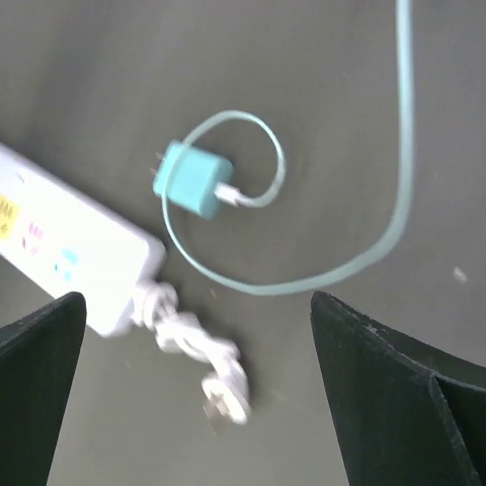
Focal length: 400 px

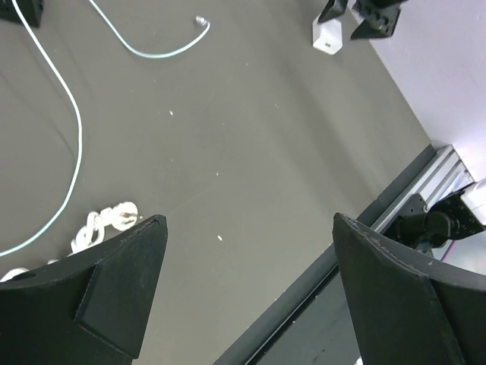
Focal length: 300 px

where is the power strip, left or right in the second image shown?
left
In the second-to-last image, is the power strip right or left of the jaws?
left
